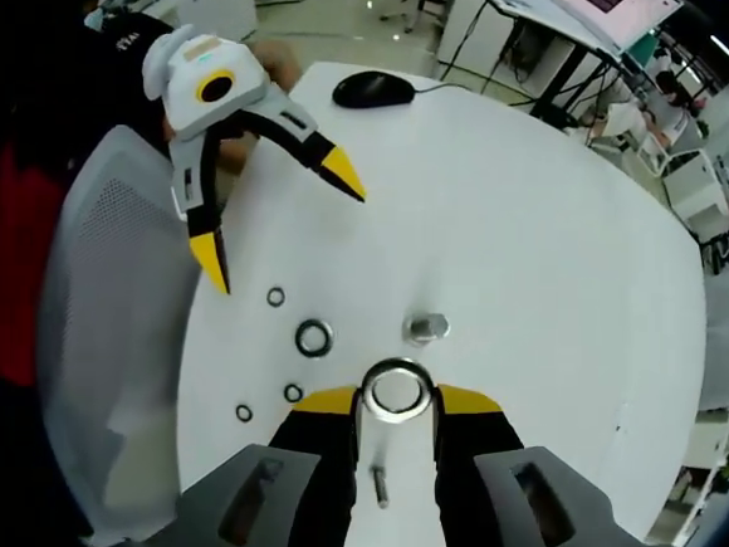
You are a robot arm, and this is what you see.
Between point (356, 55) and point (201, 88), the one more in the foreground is point (201, 88).
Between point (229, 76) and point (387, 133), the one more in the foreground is point (229, 76).
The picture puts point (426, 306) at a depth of 247 mm.
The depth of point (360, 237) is 261 mm.
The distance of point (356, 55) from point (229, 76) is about 1833 mm.
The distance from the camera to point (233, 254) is 252 mm.
